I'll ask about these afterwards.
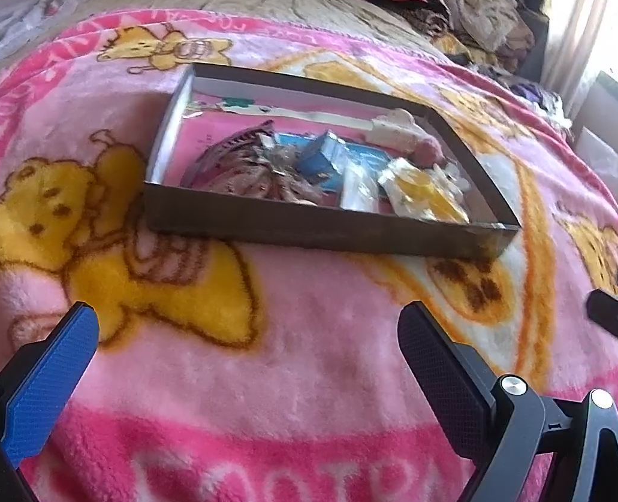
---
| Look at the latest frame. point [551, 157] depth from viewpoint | 0.551 meters |
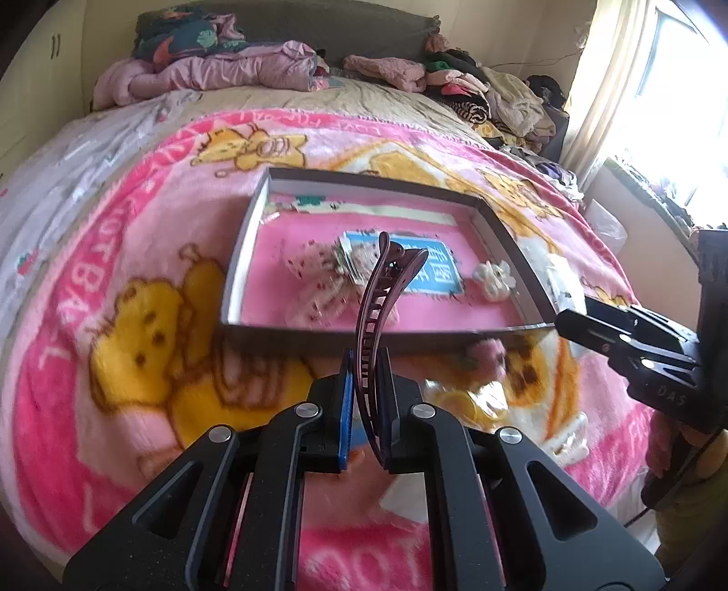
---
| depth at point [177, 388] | 0.156 meters |
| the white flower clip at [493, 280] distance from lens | 0.269 meters |
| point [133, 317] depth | 0.185 meters |
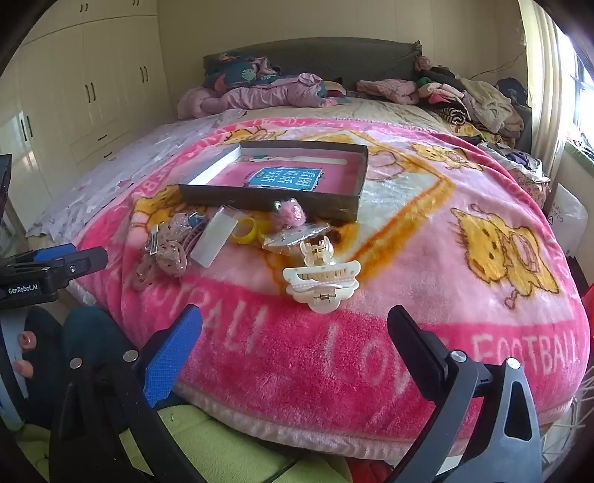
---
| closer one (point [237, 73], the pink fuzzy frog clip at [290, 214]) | the pink fuzzy frog clip at [290, 214] |
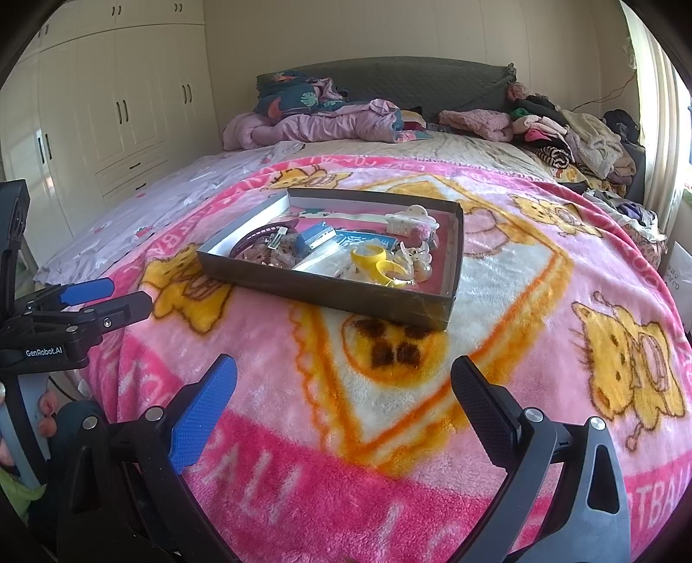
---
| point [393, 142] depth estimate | 1.121 meters |
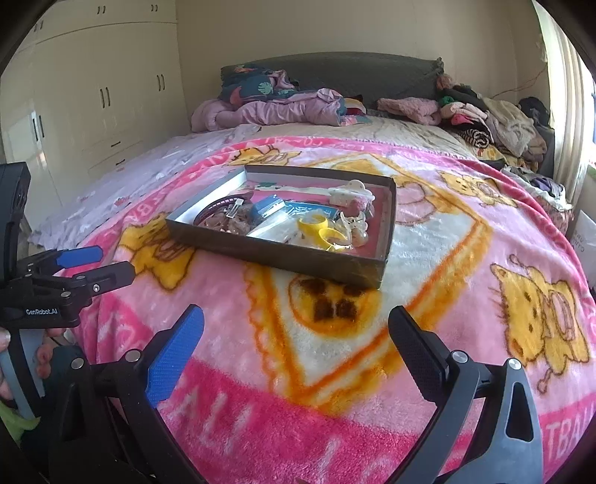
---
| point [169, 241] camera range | 0.316 meters |
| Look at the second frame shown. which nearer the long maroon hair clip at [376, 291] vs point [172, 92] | the long maroon hair clip at [376, 291] |
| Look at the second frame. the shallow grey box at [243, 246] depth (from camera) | 0.228 meters |
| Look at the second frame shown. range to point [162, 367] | 0.161 meters |
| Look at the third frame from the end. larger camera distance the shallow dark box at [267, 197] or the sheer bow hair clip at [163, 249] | the shallow dark box |
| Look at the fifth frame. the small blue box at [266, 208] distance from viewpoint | 0.306 meters |
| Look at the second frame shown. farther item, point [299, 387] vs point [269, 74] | point [269, 74] |
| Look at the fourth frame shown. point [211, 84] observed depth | 2.035 meters |
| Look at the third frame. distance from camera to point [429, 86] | 1.109 meters |
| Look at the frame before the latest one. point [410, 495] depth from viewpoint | 0.125 meters |
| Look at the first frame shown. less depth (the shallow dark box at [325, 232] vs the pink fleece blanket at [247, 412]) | the pink fleece blanket |
